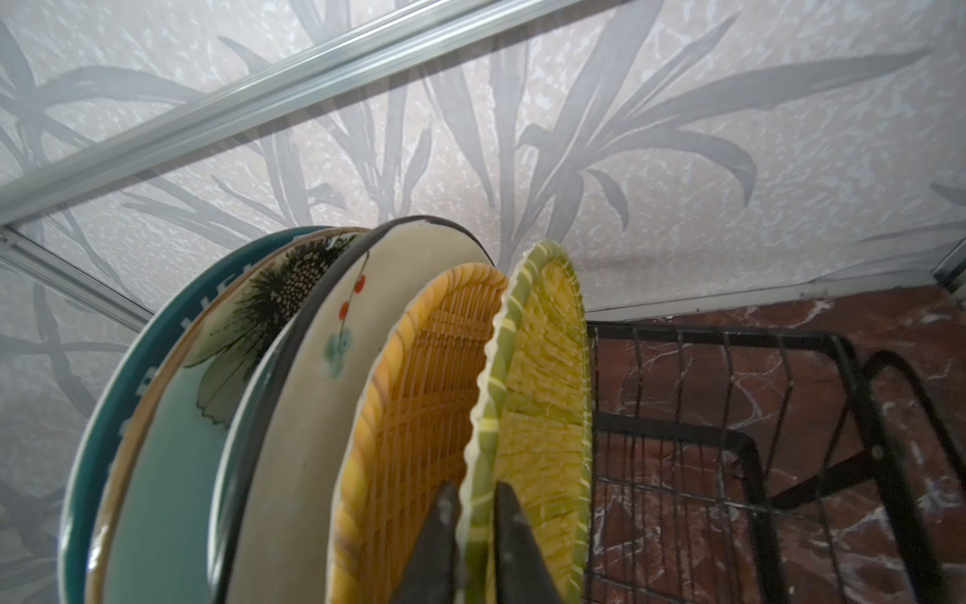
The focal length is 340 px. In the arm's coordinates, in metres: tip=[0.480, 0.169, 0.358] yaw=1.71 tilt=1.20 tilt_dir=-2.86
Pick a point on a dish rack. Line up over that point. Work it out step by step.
Dish rack: pixel (749, 447)
Where the gripper would land: (583, 580)
Gap right in the image: about 0.173 m
Gap up in the image: about 0.084 m
Image right, in the arm's axes = (cos(yaw), sin(yaw)) = (cos(1.71), sin(1.71)) = (-0.139, 0.990)
Image up, in the arm's axes = (-sin(yaw), cos(yaw)) = (-0.990, -0.139)
Move = gap right * image right + gap up * image up = 0.173 * (-0.139, 0.990) + 0.084 * (-0.990, -0.139) = (-0.107, 0.160) m
Goal = tip + move = (0.480, 0.169) + (-0.107, 0.160) = (0.373, 0.329) m
Length of the move = sqrt((-0.107)^2 + 0.160^2) = 0.192 m
Lined up before moving (within 0.02 m)? 0.192 >= 0.02, so no
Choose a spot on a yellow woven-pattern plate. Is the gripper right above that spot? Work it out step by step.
Yellow woven-pattern plate: pixel (430, 328)
Where the gripper would land: (583, 580)
Gap right in the image: about -0.009 m
Gap up in the image: about 0.049 m
Image right, in the arm's axes = (cos(yaw), sin(yaw)) = (cos(1.71), sin(1.71)) = (-0.139, 0.990)
Image up, in the arm's axes = (-sin(yaw), cos(yaw)) = (-0.990, -0.139)
Move = gap right * image right + gap up * image up = -0.009 * (-0.139, 0.990) + 0.049 * (-0.990, -0.139) = (-0.047, -0.016) m
Goal = tip + move = (0.480, 0.169) + (-0.047, -0.016) = (0.433, 0.153) m
Length of the move = sqrt((-0.047)^2 + (-0.016)^2) = 0.050 m
Lined up (within 0.02 m)? 0.050 >= 0.02, so no
